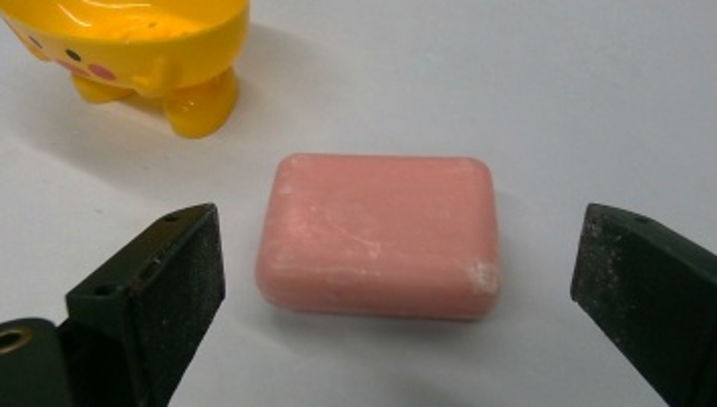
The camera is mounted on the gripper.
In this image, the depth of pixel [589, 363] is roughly 14.0 centimetres.
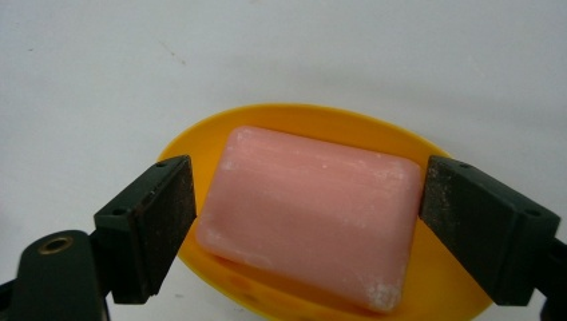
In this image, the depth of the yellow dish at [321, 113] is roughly 11.5 centimetres.
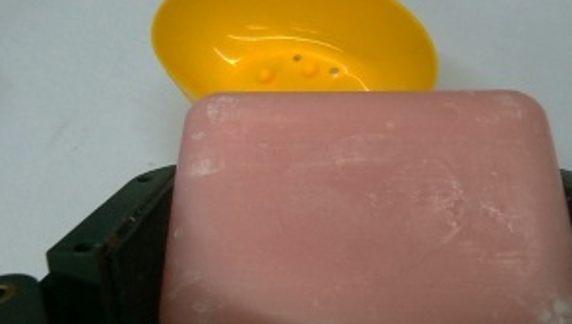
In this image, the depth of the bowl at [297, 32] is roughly 20.0 centimetres.
